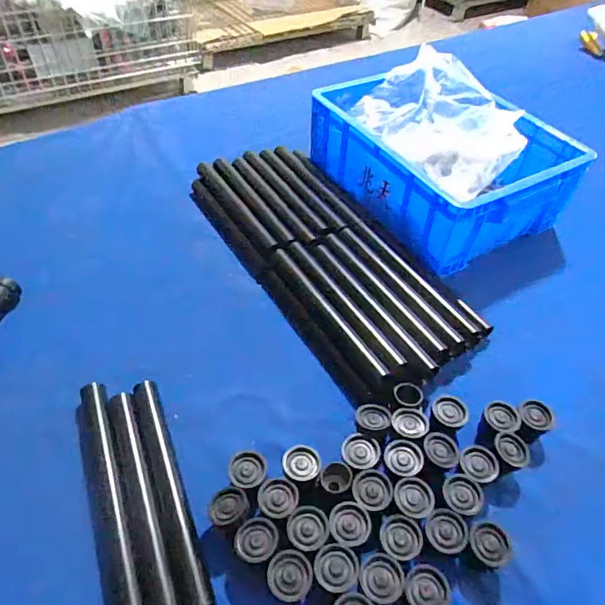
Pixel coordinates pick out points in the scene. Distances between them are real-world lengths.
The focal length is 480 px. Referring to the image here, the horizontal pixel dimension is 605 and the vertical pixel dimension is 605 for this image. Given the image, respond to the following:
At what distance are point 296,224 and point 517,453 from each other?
1.247 ft

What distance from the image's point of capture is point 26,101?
1927mm

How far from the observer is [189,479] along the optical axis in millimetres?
450

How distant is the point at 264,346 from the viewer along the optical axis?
0.570m

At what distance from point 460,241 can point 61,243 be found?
531 millimetres

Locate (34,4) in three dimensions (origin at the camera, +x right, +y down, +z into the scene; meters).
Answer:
(-0.984, -1.092, 1.761)

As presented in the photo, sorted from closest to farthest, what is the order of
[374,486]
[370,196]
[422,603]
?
[422,603], [374,486], [370,196]

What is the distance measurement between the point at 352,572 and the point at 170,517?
16.3cm

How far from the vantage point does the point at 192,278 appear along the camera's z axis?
614 millimetres

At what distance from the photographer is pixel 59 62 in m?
1.899

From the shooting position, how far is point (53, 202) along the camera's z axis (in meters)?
0.732

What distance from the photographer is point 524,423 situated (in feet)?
1.588

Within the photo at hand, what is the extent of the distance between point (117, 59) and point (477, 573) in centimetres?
224.1

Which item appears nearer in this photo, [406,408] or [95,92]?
[406,408]

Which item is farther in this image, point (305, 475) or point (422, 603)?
point (305, 475)

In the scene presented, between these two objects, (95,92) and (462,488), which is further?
(95,92)

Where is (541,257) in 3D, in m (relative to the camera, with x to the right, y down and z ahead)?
(0.374, -0.071, 0.753)

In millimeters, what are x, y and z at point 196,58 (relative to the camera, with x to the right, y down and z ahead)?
(-476, -1092, 2148)

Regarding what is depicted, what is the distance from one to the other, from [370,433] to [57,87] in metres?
2.080

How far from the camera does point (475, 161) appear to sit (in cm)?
69.3

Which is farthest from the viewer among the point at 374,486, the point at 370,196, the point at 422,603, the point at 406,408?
the point at 370,196

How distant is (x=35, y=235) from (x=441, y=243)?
0.553 meters

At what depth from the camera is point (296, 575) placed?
38.4 centimetres
